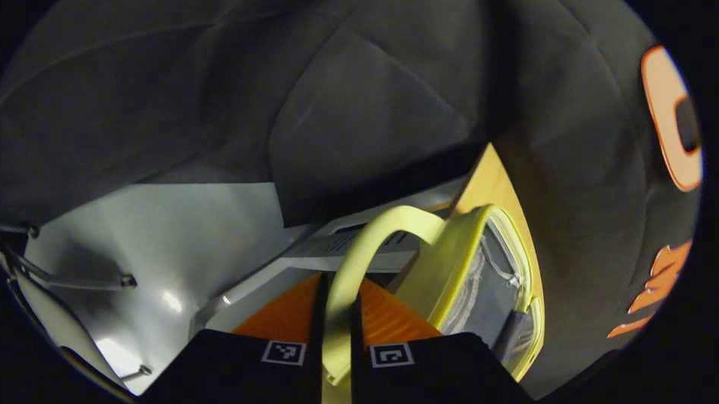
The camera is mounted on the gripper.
Is point 195,187 more in the foreground than point 525,127?
Answer: Nope.
If you measured from the camera, would point 408,66 or point 251,164 be closer?
Answer: Point 408,66.
How far into the scene is point 529,118, counting from the camera? (Unit: mm) No need to be exact.
Answer: Roughly 353 millimeters.
Tell me how far into the scene point 406,26 sits, measured from the camera. (Unit: mm) No need to be exact.
Answer: Roughly 302 millimeters.
What's the spatial distance between point 529,118 and point 406,26? (Unit: mm) No need to be exact.
Answer: Roughly 296 millimeters.
What distance is point 507,81 from the camera at? (Unit: mm) No need to be exact.
Answer: Roughly 329 millimeters.
how far apart point 408,66 and point 507,81
(Unit: mm) No need to be exact.
Answer: Roughly 195 millimeters.
